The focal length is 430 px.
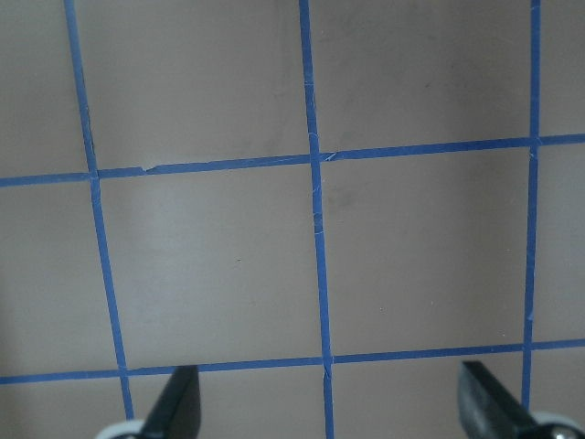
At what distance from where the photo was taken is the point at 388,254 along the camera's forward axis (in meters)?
0.485

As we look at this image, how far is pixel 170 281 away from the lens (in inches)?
19.41

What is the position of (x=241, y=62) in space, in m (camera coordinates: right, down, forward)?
(-0.056, -0.166, 0.450)

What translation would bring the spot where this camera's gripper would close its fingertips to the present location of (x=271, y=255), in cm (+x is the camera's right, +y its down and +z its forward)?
(-3.9, -1.6, 32.6)

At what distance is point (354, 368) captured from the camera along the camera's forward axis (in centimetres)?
51.0

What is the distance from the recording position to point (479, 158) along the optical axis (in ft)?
1.524

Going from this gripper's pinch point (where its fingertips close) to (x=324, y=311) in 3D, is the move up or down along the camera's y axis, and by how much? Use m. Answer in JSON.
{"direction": "down", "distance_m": 0.050}

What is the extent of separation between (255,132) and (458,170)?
0.226 m

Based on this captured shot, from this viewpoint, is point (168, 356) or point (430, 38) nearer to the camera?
point (430, 38)

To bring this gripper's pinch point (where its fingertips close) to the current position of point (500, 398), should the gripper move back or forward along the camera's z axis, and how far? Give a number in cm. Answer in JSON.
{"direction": "back", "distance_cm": 4.2}

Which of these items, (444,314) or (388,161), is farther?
(444,314)

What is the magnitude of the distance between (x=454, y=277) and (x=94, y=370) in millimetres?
443

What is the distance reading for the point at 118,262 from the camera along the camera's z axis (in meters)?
0.490

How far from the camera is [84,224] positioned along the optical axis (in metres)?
0.482

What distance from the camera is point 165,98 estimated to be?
0.457 metres

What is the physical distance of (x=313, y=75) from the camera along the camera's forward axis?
45.1cm

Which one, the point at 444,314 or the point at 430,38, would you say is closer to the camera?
the point at 430,38

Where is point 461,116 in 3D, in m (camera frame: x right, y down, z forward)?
(0.179, -0.111, 0.457)

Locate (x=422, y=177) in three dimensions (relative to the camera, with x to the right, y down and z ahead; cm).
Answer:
(14.1, -4.6, 46.9)

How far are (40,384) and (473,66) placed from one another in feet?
2.040

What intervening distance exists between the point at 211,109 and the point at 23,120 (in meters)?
0.207

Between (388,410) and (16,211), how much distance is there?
495 millimetres

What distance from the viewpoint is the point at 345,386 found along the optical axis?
51.5 cm

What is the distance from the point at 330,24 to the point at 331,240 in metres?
0.231

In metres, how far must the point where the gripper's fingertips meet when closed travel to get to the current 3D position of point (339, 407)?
0.401
